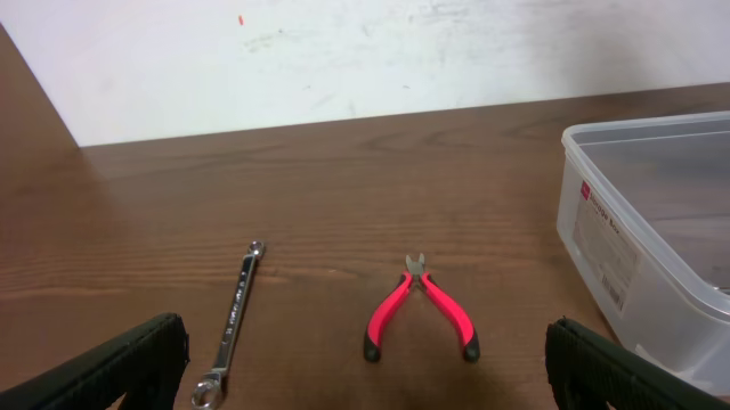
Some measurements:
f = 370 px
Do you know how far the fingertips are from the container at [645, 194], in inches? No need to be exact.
14 inches
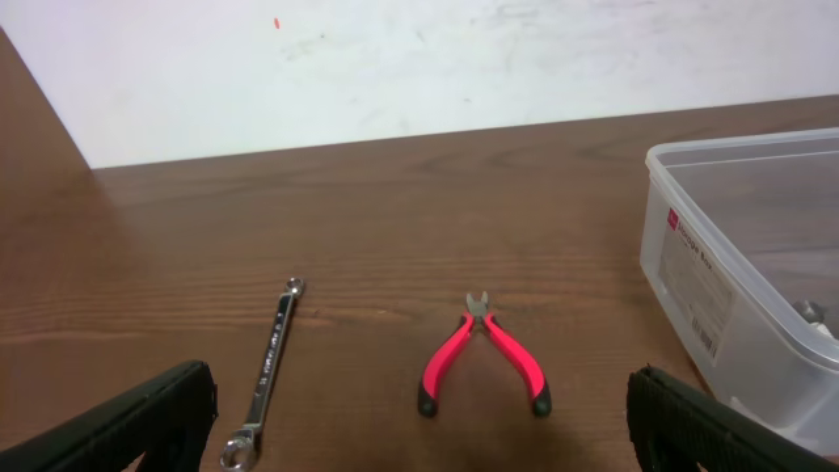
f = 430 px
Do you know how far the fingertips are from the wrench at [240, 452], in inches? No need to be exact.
8 inches
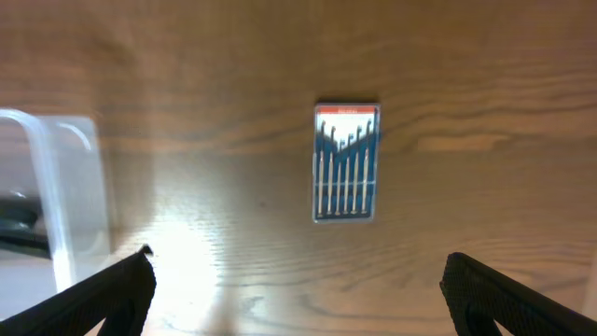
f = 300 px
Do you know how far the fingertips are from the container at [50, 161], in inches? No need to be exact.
13 inches
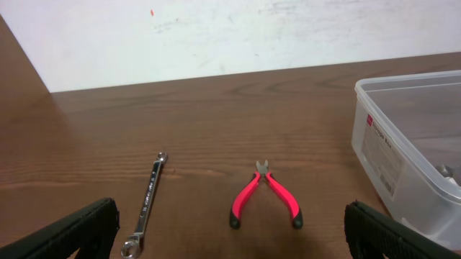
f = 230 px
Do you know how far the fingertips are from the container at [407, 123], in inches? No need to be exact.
14 inches
